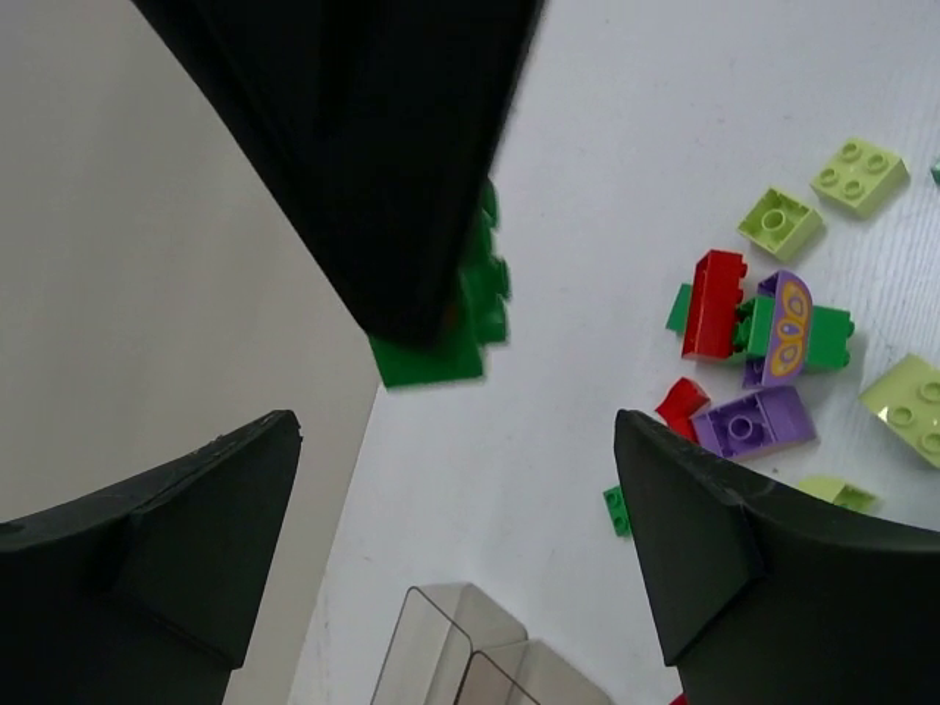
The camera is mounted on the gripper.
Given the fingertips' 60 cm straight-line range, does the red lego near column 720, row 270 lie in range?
Yes.
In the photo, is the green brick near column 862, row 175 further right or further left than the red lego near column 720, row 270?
right
